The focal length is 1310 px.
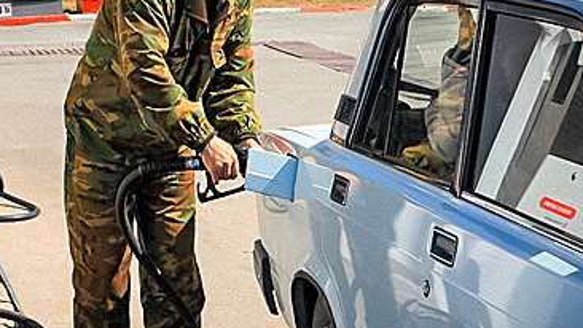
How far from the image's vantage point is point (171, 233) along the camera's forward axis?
4.75m

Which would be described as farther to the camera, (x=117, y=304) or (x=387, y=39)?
(x=117, y=304)

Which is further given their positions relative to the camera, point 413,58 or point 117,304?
point 117,304

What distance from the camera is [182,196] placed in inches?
188

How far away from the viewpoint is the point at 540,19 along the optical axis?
10.7 feet

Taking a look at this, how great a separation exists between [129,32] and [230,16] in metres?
0.50

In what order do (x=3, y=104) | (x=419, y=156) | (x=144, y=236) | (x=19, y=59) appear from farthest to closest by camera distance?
1. (x=19, y=59)
2. (x=3, y=104)
3. (x=144, y=236)
4. (x=419, y=156)

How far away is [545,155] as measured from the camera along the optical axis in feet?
10.4

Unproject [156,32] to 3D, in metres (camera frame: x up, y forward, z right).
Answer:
(0.44, 4.36, -0.45)

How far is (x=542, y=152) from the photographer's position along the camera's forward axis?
3196 mm

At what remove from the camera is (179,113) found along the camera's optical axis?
425 cm

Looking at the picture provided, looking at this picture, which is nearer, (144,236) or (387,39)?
(387,39)

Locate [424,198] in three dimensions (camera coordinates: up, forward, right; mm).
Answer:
(-91, 3481, 353)

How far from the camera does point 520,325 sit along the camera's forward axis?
9.49ft

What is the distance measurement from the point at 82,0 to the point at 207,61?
57.9ft

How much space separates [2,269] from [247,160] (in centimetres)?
310

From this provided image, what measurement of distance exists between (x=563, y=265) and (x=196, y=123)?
1.71m

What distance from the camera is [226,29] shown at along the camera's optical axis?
472 cm

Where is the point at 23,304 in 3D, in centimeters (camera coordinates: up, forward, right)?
(-70, 645, -134)

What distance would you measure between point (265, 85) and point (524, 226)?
10510mm

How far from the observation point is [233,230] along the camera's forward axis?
26.4 feet

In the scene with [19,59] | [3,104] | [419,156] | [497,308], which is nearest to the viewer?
[497,308]

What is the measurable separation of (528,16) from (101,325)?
7.39ft
